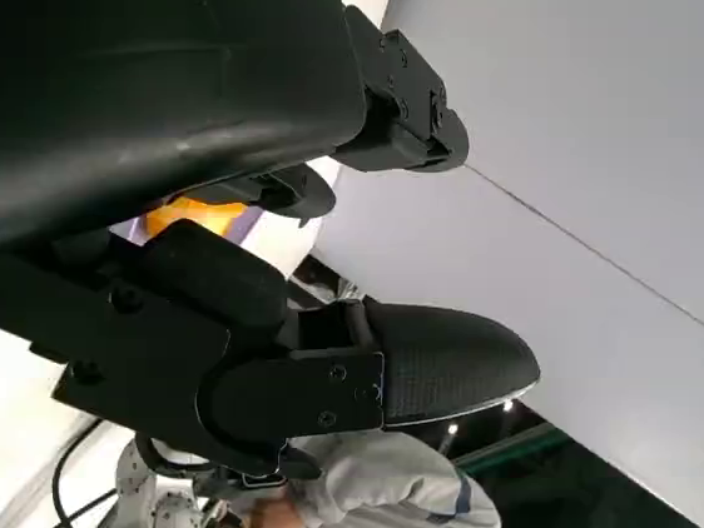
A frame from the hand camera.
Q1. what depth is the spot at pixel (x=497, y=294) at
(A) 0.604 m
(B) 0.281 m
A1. A

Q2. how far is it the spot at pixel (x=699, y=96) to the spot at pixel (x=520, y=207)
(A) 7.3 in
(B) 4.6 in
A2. A

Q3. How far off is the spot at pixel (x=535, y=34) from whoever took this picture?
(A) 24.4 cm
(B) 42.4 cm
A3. B

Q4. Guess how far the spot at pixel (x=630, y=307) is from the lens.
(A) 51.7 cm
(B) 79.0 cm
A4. A

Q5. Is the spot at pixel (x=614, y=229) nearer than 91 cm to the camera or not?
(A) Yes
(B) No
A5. A

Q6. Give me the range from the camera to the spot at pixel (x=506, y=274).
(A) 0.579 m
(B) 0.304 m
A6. A

